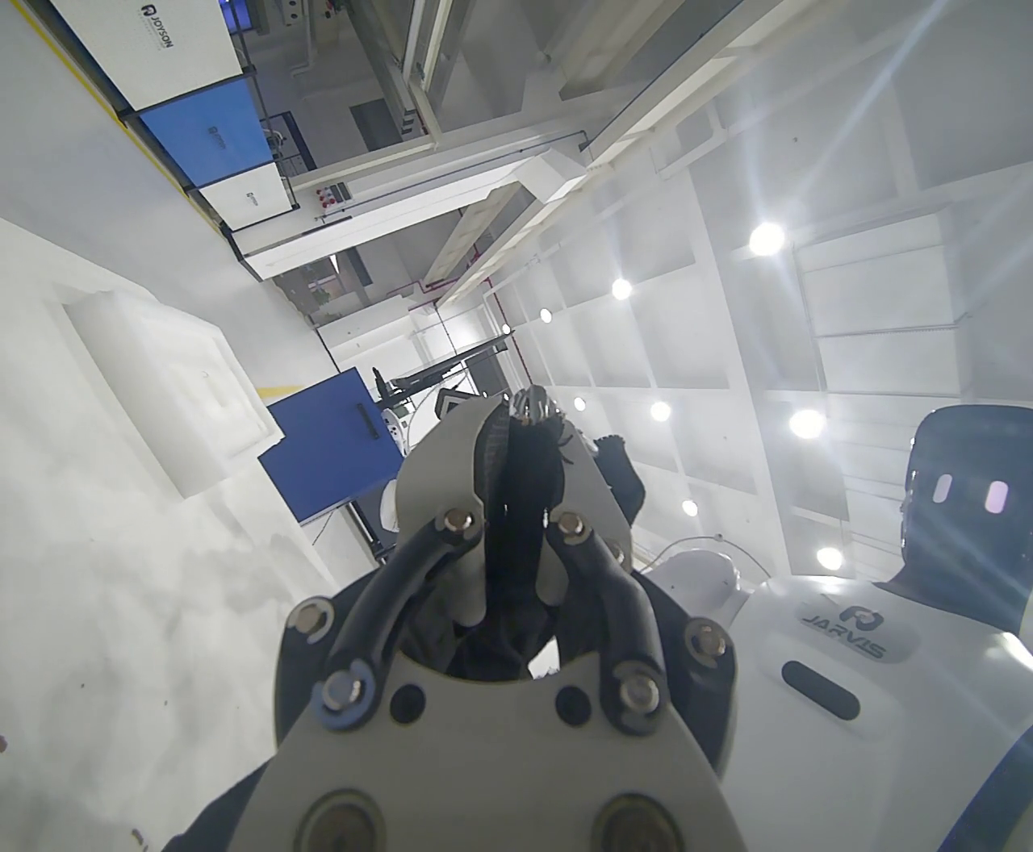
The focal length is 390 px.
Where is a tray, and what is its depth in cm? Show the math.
Pixel: (162, 380)
Edges: (123, 292), (230, 463)
Span in pixels = sqrt((230 - 123)**2 + (463 - 292)**2) = 202 px
True span ~ 18.5 cm
Depth = focal length * true span / span in pixels = 390 * 18.5 / 202 = 35.7 cm
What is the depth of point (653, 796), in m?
0.048
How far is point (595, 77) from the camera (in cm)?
402.6
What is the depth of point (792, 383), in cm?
388.3
